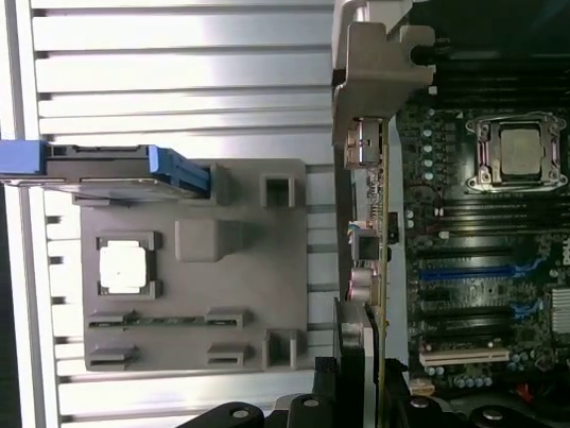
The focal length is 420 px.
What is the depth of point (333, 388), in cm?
12.2
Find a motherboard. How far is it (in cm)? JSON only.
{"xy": [527, 171], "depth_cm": 40.5}
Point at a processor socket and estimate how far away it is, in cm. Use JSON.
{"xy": [517, 147], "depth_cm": 40.4}
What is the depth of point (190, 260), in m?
0.27
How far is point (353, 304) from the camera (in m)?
0.15
